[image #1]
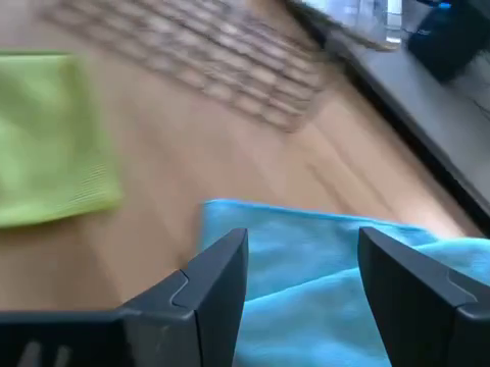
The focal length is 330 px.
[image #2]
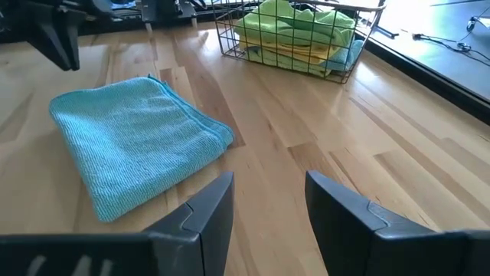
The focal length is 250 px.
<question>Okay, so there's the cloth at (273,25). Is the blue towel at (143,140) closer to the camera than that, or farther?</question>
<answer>Closer.</answer>
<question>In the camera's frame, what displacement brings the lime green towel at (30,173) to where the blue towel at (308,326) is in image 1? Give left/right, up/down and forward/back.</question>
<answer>172 mm right / 96 mm down / 4 mm forward.</answer>
